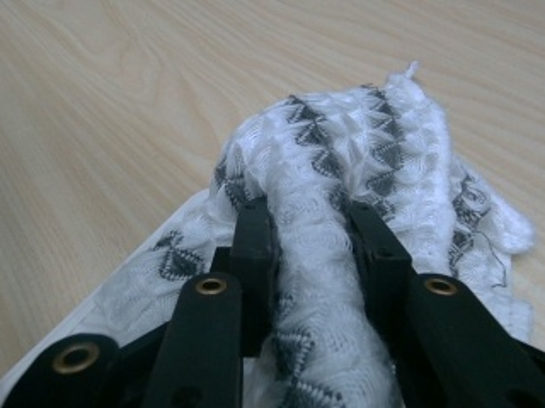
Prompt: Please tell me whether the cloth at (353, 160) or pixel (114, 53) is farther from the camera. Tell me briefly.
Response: Of the two, the cloth at (353, 160) and pixel (114, 53), the farther is pixel (114, 53).

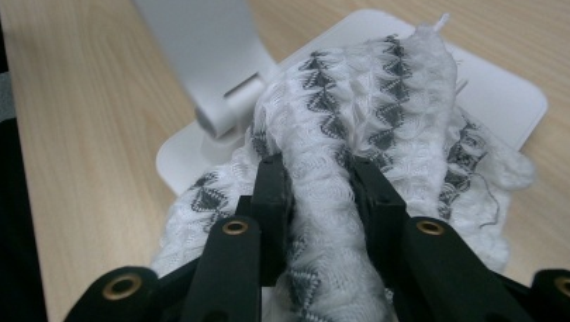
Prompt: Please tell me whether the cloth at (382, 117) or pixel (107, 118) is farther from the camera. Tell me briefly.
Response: Of the two, the cloth at (382, 117) and pixel (107, 118), the farther is pixel (107, 118).

